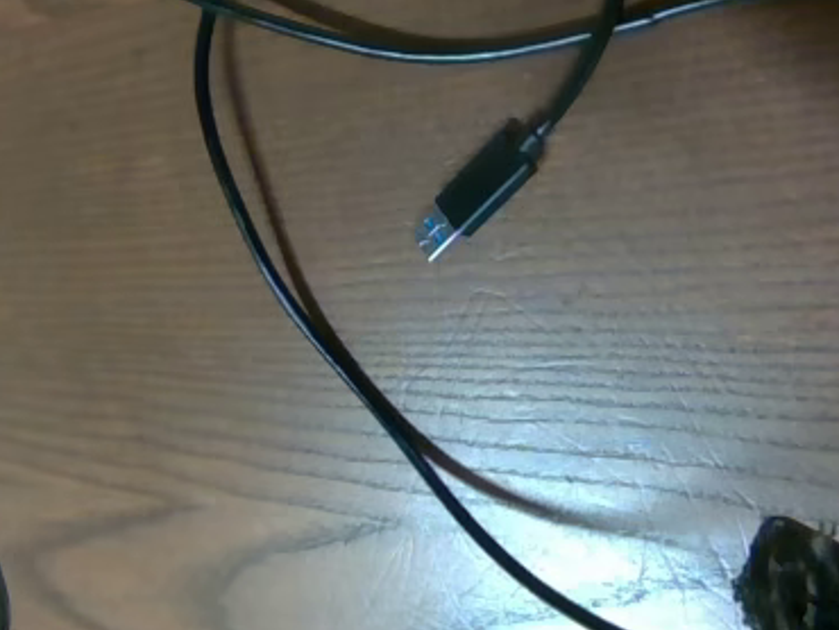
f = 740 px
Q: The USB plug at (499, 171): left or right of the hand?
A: Right for the USB plug at (499, 171).
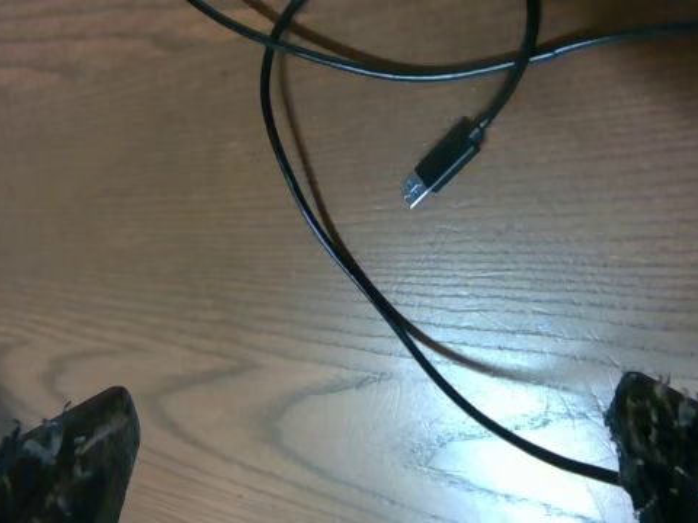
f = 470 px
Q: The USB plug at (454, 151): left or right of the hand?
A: Right for the USB plug at (454, 151).
